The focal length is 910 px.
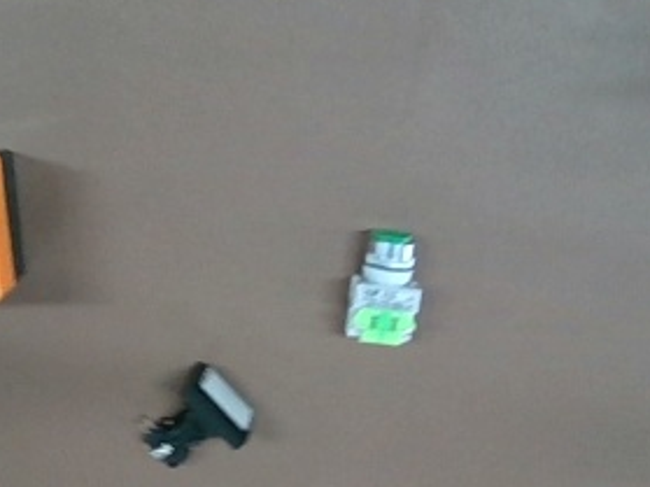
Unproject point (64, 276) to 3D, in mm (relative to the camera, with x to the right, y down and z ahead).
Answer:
(-157, 20, 532)

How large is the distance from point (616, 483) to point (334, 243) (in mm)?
246

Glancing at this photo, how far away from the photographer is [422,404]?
1.864 ft

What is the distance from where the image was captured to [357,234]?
0.545 meters

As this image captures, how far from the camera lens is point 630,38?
1.775 feet

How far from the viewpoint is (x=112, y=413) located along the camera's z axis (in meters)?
0.550

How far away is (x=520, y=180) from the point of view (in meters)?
0.549

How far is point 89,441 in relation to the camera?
55.1cm

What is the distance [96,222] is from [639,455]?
37.4 cm

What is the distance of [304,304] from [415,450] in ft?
0.398

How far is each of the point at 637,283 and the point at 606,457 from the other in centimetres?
11.5

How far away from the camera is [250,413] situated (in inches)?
21.12

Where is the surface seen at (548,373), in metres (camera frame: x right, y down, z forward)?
(0.139, 0.083, 0.573)

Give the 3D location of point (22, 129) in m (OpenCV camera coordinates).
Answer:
(-0.174, -0.065, 0.515)

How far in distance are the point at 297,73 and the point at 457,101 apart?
93 mm

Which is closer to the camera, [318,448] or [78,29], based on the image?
[78,29]

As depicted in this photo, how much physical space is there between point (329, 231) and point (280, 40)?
112 millimetres

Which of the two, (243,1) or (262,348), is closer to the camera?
(243,1)

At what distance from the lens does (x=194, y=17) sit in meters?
0.514

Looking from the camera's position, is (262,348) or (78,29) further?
(262,348)

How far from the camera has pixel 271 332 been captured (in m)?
0.550
